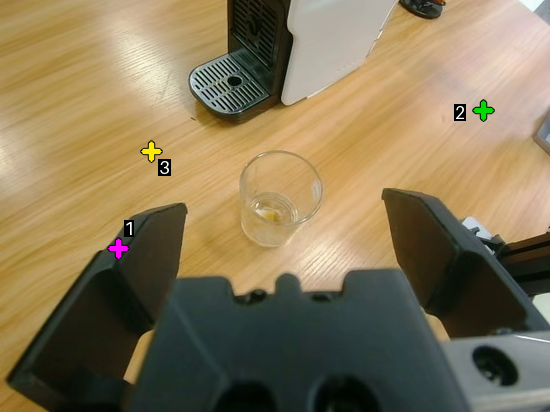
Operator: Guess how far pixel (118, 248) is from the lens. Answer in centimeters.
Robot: 7.9 cm
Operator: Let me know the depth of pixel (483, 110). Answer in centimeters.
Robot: 43.7 cm
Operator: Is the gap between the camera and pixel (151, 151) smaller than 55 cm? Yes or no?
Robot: yes
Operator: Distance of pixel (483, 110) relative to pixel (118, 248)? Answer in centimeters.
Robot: 57.6 cm
